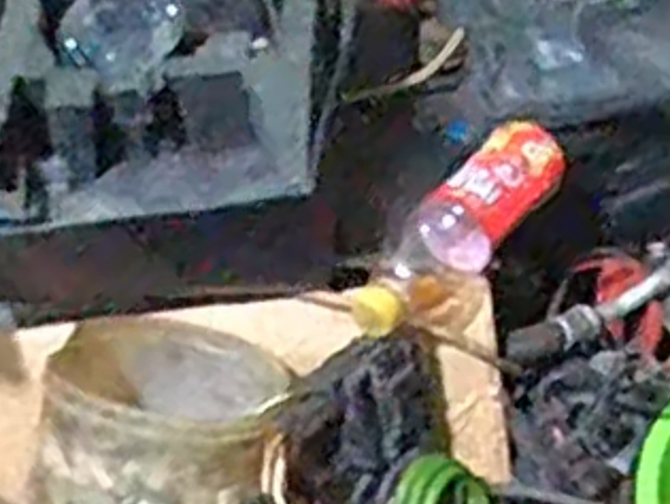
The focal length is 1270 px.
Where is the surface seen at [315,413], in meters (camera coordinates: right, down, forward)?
(-0.011, 0.093, 0.726)

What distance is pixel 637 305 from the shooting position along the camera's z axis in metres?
0.89

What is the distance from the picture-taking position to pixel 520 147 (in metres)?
0.82

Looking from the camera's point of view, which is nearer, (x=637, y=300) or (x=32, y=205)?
(x=32, y=205)

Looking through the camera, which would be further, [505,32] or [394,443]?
[505,32]

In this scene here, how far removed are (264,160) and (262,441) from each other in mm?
168

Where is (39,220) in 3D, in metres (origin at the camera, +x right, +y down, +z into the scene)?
(-0.169, -0.018, 0.731)

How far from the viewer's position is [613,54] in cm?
93.2

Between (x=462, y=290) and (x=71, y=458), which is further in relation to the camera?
(x=462, y=290)

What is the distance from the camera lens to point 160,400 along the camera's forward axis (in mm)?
793

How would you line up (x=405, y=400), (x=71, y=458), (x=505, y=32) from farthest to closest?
(x=505, y=32), (x=405, y=400), (x=71, y=458)

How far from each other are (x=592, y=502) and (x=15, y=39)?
0.47m

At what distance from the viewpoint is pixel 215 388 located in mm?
793

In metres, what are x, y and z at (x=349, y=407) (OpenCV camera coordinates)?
(0.009, 0.090, 0.728)

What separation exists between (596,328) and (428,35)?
263mm

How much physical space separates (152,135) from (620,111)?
1.092 feet

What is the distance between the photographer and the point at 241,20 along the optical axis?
843 millimetres

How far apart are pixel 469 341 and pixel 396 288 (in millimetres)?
78

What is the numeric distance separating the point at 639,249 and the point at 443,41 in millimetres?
211

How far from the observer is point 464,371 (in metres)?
0.82

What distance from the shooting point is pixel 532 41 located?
86.5cm

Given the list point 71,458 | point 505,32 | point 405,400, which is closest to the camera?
point 71,458

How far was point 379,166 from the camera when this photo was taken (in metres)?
0.81
